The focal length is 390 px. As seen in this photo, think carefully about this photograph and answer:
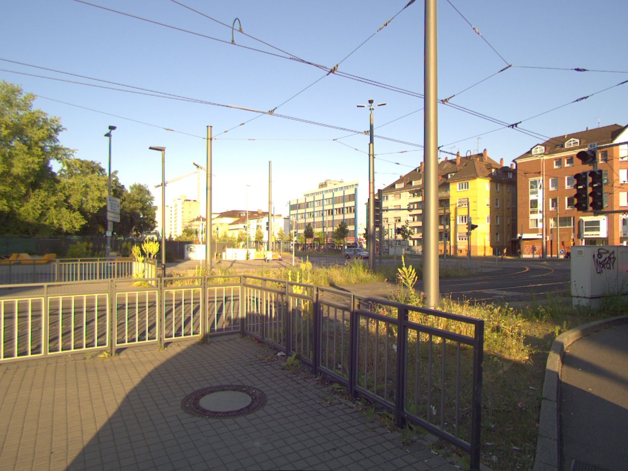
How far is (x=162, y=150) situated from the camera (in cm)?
1316

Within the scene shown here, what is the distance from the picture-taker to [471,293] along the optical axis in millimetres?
12317

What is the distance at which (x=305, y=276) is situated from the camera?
1493cm

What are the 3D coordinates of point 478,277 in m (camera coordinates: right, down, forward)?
(7.54, 1.86, 18.26)

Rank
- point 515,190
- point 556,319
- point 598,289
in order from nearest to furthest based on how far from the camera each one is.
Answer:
point 556,319
point 598,289
point 515,190

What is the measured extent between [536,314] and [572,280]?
5.43ft

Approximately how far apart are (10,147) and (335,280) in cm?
5209

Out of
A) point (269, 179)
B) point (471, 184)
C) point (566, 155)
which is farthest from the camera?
point (471, 184)

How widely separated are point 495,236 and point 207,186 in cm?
7685

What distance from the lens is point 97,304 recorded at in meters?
9.10

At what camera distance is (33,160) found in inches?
1760

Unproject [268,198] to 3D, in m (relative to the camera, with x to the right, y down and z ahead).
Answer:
(-5.02, -3.90, 42.08)

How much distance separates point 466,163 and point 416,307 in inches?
3226

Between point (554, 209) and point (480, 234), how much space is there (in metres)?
14.4

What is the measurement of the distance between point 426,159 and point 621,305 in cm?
577

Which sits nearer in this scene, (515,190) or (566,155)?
(566,155)

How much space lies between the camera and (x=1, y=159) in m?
43.9

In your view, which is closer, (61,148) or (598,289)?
(598,289)

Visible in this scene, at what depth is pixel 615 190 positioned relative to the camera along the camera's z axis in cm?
6072

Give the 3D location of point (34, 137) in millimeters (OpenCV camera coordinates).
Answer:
(-36100, -12168, 48050)

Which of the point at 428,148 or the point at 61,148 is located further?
the point at 61,148

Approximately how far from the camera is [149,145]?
505 inches

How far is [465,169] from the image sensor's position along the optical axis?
80261 mm
